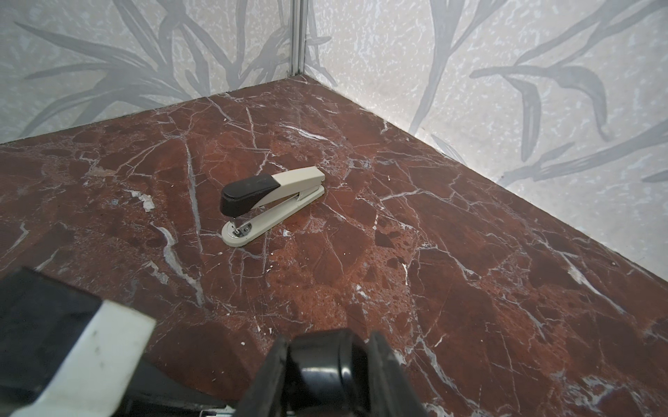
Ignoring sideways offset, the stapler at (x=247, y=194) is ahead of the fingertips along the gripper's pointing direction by 16.6 centimeters.
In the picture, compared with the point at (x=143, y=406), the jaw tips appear higher.
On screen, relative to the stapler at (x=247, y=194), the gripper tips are lower.
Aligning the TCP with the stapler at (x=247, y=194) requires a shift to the left.
